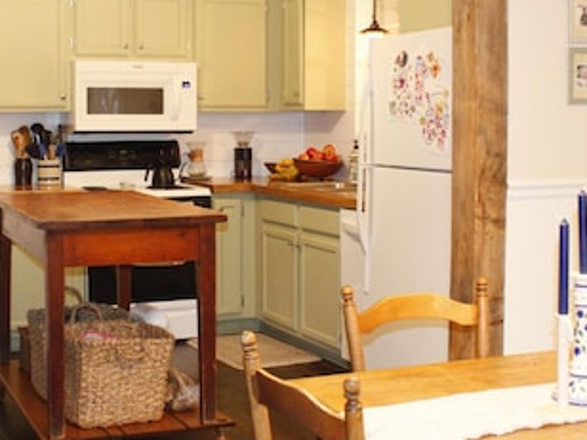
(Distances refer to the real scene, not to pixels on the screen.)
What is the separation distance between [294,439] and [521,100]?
1.57 m

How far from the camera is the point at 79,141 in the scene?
6229 millimetres

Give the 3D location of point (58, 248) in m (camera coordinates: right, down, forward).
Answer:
(-0.81, 0.10, 3.64)

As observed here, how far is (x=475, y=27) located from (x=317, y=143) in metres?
2.93

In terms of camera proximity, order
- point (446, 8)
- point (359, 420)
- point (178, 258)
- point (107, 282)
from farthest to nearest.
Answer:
point (107, 282), point (446, 8), point (178, 258), point (359, 420)

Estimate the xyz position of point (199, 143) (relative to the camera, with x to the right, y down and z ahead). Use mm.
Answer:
(-592, -478, 6664)

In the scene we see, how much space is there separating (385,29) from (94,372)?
9.98 feet

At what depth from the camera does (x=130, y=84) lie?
604 cm

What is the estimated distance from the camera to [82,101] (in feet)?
19.4

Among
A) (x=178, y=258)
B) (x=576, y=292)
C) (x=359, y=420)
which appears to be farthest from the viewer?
(x=178, y=258)

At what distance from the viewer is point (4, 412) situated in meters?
4.60

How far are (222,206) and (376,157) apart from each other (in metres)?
1.67

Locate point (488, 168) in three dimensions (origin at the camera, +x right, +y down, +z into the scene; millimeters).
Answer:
(710, -189, 3938)

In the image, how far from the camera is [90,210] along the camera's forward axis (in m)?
3.98

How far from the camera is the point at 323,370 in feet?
17.8

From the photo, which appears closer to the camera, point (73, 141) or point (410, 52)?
point (410, 52)

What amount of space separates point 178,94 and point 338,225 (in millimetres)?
1428

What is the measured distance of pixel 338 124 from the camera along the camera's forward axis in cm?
658

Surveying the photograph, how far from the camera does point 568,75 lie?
13.5ft

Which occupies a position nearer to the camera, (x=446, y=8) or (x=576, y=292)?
(x=576, y=292)

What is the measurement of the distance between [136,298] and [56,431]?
216cm

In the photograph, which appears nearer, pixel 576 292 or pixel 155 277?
pixel 576 292

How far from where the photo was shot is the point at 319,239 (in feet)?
18.3
